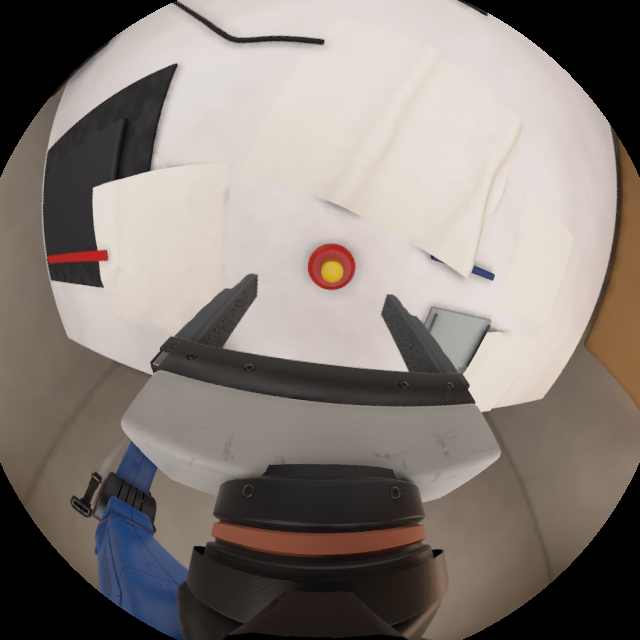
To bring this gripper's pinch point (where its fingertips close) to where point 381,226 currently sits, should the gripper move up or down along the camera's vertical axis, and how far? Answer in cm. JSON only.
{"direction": "up", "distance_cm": 10.2}

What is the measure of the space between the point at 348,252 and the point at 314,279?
0.196ft

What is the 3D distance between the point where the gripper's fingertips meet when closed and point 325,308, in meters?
0.115

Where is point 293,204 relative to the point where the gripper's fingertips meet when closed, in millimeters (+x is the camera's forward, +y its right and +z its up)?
(42, -37, 127)

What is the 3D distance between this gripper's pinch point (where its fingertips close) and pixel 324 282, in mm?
86

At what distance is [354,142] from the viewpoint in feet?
0.662

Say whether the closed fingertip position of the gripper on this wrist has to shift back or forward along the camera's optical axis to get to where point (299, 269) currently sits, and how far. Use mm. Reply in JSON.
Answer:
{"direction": "forward", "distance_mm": 86}

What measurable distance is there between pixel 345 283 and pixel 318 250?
2.35 inches

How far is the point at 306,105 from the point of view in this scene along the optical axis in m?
0.176

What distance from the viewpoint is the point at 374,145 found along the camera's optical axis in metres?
0.196

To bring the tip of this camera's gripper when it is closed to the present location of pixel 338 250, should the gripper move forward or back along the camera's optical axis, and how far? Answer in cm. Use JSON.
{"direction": "forward", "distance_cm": 6.0}

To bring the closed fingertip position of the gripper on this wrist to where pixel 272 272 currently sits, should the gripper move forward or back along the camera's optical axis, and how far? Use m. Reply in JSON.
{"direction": "forward", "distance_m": 0.088}

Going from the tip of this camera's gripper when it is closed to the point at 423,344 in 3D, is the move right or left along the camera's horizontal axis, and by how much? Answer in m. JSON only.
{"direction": "right", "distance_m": 0.066}

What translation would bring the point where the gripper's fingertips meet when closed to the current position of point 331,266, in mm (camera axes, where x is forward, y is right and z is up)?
(51, 13, 42)

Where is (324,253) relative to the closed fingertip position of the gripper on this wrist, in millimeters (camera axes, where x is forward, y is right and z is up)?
(62, 4, 62)

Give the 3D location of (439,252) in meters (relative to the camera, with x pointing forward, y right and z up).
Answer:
(0.260, 0.172, 0.097)

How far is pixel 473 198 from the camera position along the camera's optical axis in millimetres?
212

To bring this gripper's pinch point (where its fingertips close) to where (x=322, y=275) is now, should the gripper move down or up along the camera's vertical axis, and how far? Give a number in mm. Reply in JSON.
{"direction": "up", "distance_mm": 32}

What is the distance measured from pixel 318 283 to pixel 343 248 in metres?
0.060

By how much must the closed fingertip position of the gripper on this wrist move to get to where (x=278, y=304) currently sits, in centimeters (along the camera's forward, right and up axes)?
(11.3, -6.5, -0.2)
